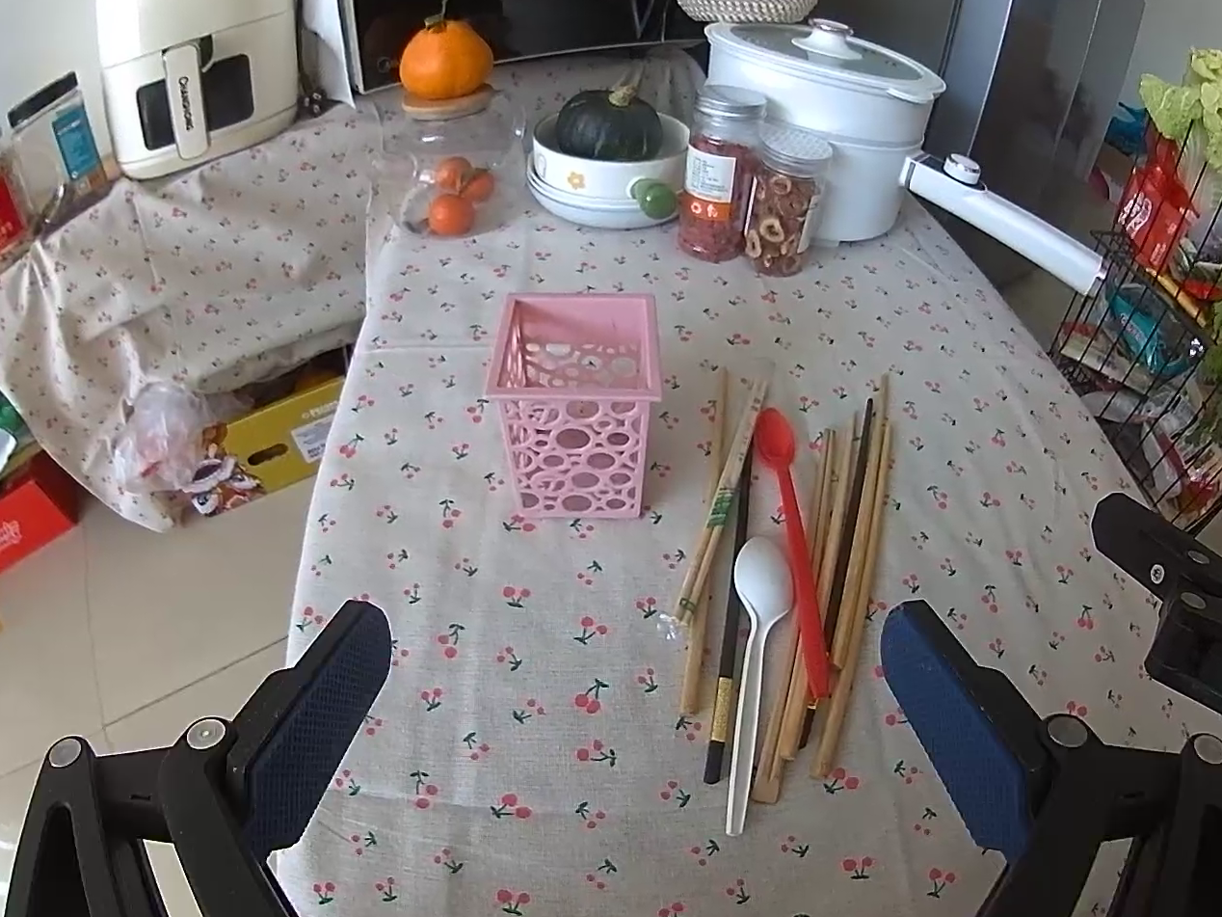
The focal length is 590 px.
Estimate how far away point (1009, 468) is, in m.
0.37
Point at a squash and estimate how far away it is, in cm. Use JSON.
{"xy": [445, 62], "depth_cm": 39.5}
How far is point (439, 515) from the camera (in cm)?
32.0
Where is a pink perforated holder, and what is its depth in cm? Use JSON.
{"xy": [579, 392], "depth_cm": 25.0}
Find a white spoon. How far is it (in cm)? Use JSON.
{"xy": [761, 576], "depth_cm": 29.0}
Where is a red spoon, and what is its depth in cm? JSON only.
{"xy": [772, 436], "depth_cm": 36.8}
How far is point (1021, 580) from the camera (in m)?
0.30
